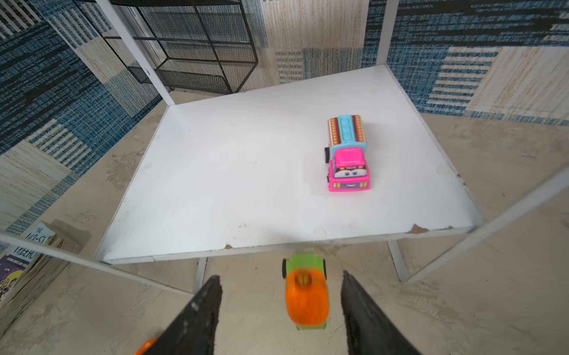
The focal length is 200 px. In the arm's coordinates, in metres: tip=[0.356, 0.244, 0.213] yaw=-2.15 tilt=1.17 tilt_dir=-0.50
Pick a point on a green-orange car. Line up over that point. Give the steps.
Green-orange car: pixel (305, 295)
Where the gripper would land: (291, 304)
Offset right in the picture ≈ 0.010 m
Offset up in the picture ≈ 0.004 m
Picture right, in the arm's axes = (cos(yaw), sin(yaw)) = (cos(-2.15), sin(-2.15)) = (-0.547, -0.837)
Picture up, in the arm's axes = (-sin(yaw), cos(yaw)) = (0.837, -0.547)
Move = offset right × picture right + offset up × picture up = 0.010 × (-0.547, -0.837) + 0.004 × (0.837, -0.547) = (-0.002, -0.011) m
Goal = tip + move = (0.356, 0.244) + (-0.002, -0.011) = (0.354, 0.233) m
Distance to move = √((-0.002)² + (-0.011)²) = 0.011 m
Lined up before moving (within 0.02 m)? 0.011 < 0.02, so yes
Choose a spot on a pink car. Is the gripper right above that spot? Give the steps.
Pink car: pixel (347, 154)
Where the gripper would land: (291, 304)
Offset right in the picture ≈ 0.049 m
Offset up in the picture ≈ 0.077 m
Picture right, in the arm's axes = (cos(yaw), sin(yaw)) = (cos(-2.15), sin(-2.15)) = (-0.547, -0.837)
Picture up, in the arm's axes = (-sin(yaw), cos(yaw)) = (0.837, -0.547)
Move = offset right × picture right + offset up × picture up = 0.049 × (-0.547, -0.837) + 0.077 × (0.837, -0.547) = (0.038, -0.083) m
Goal = tip + move = (0.356, 0.244) + (0.038, -0.083) = (0.394, 0.161) m
Distance to move = √(0.038² + (-0.083)²) = 0.091 m
Lined up (within 0.02 m)? 0.091 ≥ 0.02, so no
